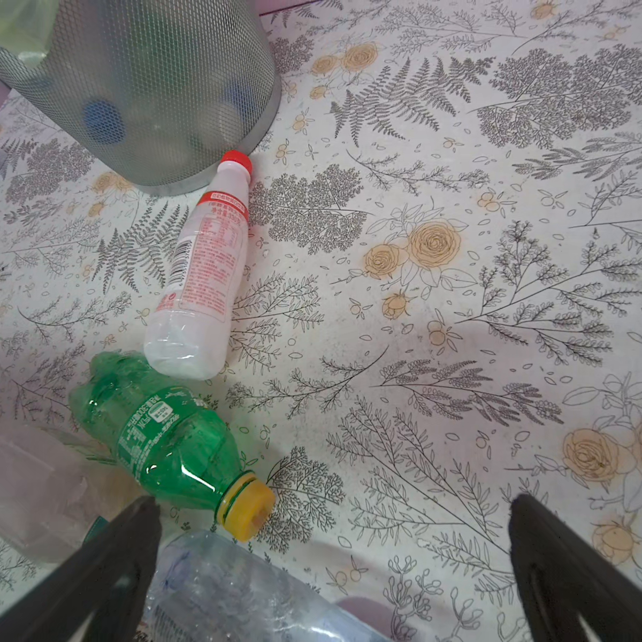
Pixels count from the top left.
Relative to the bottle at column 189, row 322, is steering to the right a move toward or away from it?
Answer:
away from
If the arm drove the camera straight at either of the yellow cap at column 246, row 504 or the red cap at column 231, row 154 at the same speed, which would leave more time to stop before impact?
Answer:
the red cap
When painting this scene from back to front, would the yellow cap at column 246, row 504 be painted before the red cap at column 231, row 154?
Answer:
no
